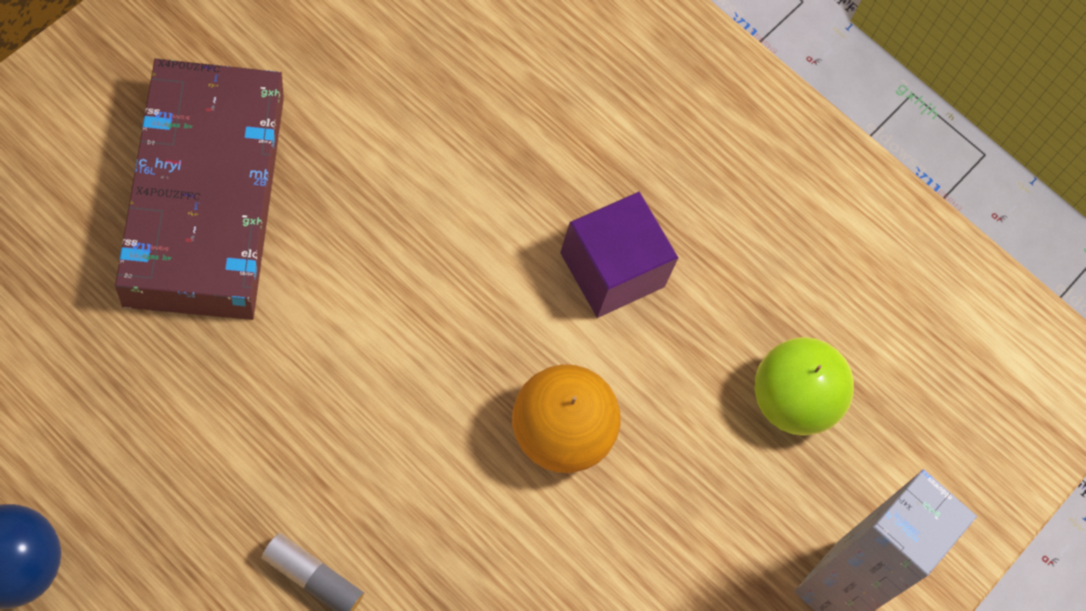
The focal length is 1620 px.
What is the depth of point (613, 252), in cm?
113.8
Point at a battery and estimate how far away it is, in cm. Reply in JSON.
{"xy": [311, 574], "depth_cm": 106.7}
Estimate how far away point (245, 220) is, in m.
1.134
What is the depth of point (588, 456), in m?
1.088
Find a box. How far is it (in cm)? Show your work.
Pixel: (201, 190)
Edges: (183, 312), (216, 66)
Size in the image = √((216 - 183)² + (312 - 66)²) = 248 px
True size ≈ 18.4 cm
Distance from the camera = focal length × true size / size in the image = 1620 × 18.4 / 248 = 120.2 cm
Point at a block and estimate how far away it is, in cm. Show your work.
Pixel: (618, 254)
Edges: (573, 274), (664, 232)
Size in the image = √((664 - 573)² + (274 - 232)²) = 100 px
True size ≈ 7.5 cm
Distance from the camera = focal length × true size / size in the image = 1620 × 7.5 / 100 = 121.5 cm
